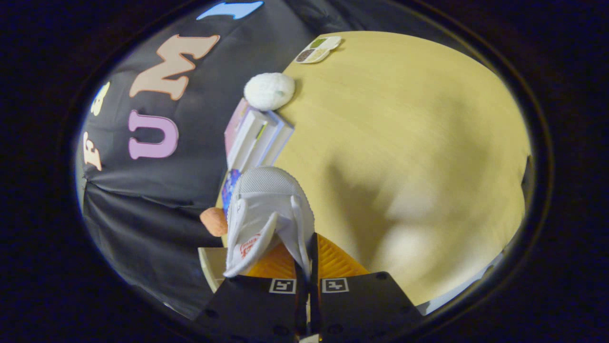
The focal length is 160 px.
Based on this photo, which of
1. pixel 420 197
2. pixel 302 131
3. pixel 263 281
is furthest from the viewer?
pixel 302 131

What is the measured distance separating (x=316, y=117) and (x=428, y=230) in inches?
11.89

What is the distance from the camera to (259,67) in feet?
1.571

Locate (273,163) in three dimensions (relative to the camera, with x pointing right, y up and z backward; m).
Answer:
(-0.090, 0.041, -0.390)

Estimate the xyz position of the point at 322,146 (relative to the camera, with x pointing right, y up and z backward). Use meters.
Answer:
(0.026, 0.065, -0.281)

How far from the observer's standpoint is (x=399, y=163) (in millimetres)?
180

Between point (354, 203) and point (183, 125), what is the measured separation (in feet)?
2.574

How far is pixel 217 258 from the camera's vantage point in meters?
0.282

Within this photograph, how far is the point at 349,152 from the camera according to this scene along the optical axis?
0.779 feet

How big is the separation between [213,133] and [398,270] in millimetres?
858

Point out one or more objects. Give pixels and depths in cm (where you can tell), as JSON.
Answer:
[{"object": "table", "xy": [404, 142], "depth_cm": 17.6}, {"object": "white shoe", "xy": [269, 209]}]

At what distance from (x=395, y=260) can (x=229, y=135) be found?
55.2 cm

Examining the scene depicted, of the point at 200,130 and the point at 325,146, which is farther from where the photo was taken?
the point at 200,130

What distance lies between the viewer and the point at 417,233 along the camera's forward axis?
146 millimetres

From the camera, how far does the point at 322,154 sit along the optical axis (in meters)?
0.279

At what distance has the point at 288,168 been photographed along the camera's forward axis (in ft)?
1.122

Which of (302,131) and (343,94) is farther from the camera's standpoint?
(302,131)

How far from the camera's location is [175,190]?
67.1 cm
